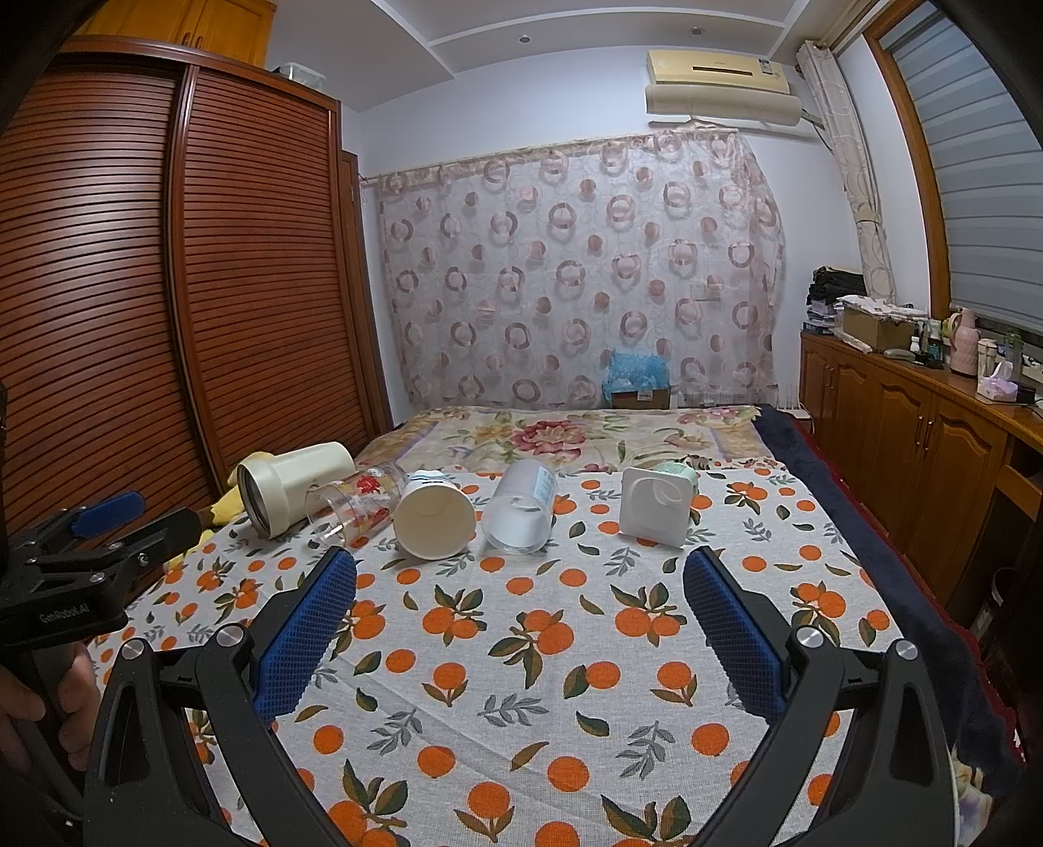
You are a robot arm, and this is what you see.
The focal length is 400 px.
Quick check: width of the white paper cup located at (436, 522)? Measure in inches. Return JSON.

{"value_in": 2.7}

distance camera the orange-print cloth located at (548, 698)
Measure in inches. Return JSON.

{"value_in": 7.7}

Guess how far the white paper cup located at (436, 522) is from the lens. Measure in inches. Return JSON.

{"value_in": 13.1}

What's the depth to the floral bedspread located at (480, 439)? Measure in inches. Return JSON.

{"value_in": 54.9}

